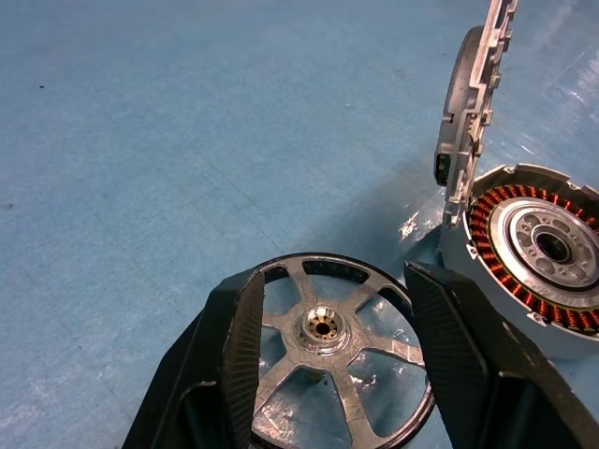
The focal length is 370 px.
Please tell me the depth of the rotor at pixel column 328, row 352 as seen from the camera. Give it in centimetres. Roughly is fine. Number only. 13
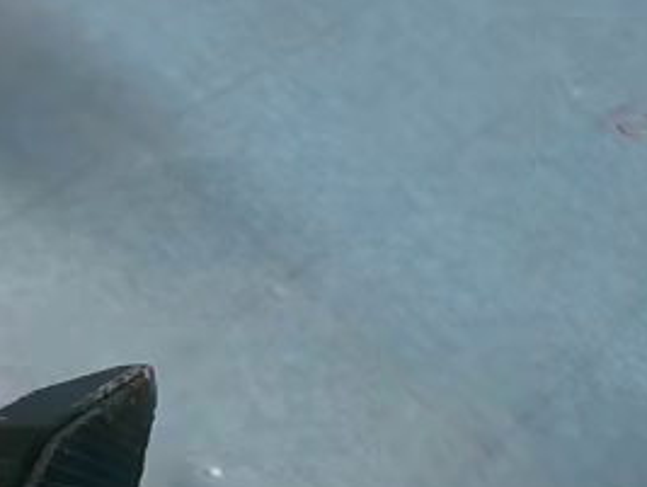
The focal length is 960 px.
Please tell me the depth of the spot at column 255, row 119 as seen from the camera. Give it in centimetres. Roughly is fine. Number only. 17
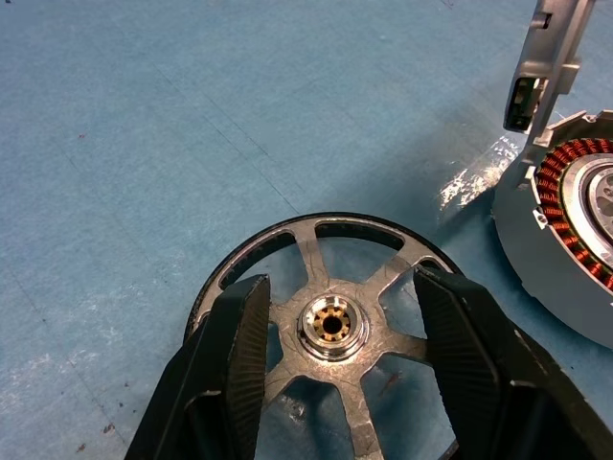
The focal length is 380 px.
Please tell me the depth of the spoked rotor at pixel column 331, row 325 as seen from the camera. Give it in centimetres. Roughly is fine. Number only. 11
